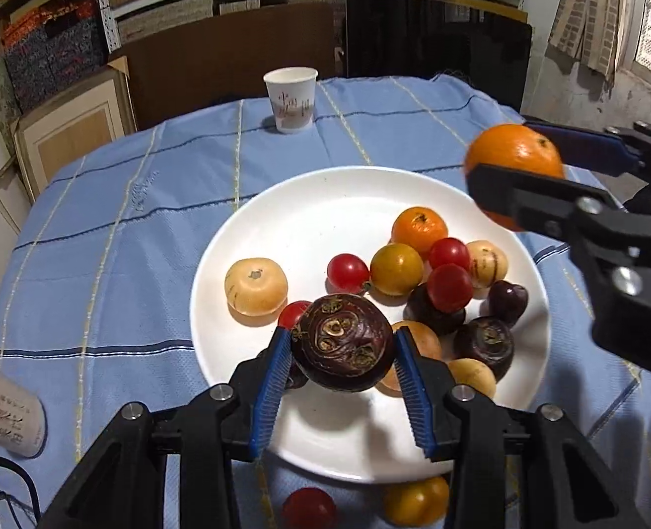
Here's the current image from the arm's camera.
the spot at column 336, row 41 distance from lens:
0.983 metres
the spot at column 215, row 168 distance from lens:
0.355 metres
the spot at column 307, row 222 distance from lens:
0.265 metres
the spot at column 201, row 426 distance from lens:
0.065 metres
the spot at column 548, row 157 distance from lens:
0.086 metres
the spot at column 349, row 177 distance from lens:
0.278 metres
